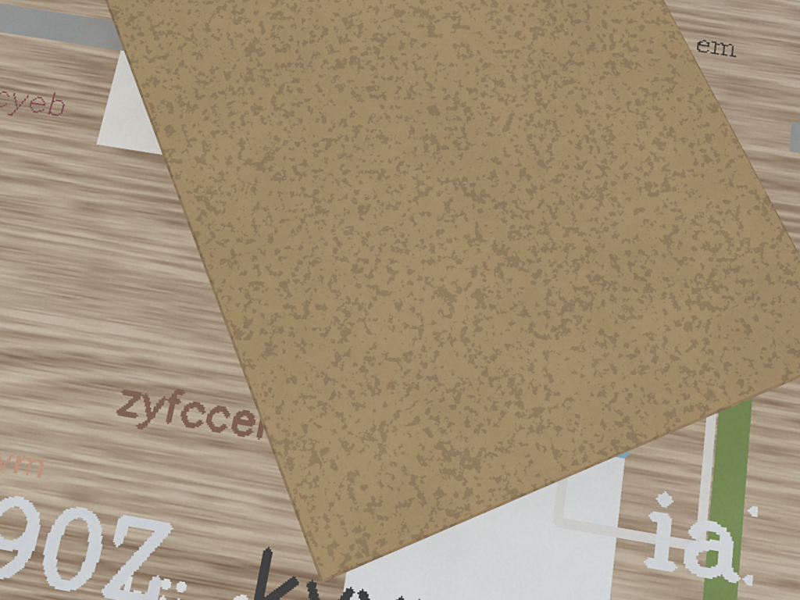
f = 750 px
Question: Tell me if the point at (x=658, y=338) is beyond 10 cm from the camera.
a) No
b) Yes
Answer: b

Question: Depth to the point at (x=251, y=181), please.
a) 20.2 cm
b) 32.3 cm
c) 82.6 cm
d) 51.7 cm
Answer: a

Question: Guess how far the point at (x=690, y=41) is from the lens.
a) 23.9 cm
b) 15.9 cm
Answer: a

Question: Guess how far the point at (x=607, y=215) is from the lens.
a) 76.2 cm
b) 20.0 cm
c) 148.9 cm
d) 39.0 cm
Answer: b

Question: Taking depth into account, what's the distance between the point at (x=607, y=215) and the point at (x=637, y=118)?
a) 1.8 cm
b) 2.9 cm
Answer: b

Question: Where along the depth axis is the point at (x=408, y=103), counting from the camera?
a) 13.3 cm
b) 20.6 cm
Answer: b

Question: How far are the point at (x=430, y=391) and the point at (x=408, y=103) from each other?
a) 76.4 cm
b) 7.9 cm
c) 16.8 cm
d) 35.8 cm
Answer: b

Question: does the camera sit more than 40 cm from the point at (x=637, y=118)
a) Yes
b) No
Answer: b

